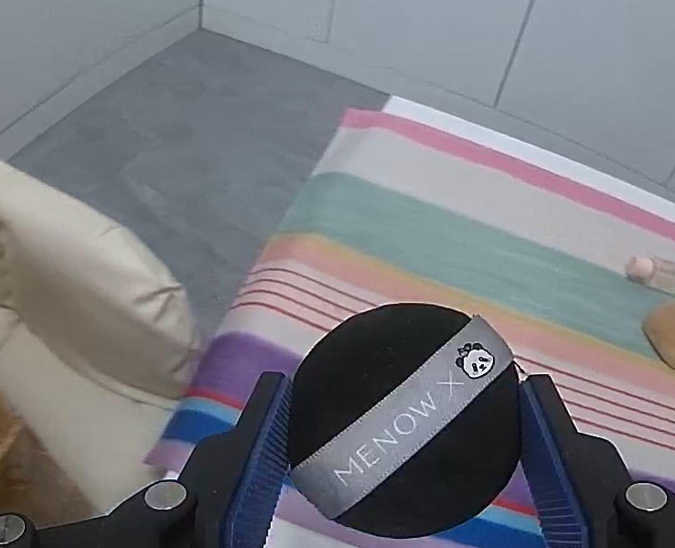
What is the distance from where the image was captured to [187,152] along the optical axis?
118.5 cm

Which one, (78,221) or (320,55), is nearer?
(78,221)

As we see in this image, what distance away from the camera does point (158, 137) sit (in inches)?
47.54

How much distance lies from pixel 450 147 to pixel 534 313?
0.680 feet

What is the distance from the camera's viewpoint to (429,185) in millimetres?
516

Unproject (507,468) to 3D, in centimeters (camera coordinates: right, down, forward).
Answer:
(3.5, 4.2, 11.1)

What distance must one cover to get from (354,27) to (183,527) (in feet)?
4.613

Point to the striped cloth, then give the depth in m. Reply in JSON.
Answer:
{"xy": [406, 214], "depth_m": 0.488}

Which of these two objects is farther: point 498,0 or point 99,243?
point 498,0

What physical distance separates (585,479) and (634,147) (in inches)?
51.84

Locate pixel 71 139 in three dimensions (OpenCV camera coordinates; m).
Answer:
(-0.623, -0.300, 1.174)

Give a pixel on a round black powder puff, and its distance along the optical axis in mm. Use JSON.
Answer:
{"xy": [406, 422], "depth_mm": 111}

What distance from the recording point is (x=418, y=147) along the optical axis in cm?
54.9

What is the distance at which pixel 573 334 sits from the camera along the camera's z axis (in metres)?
0.425

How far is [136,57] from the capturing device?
4.470 feet

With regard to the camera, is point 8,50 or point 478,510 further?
point 8,50

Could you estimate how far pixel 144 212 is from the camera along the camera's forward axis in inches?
41.97

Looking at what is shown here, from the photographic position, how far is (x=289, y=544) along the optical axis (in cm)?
30.6

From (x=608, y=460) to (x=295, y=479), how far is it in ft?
0.198
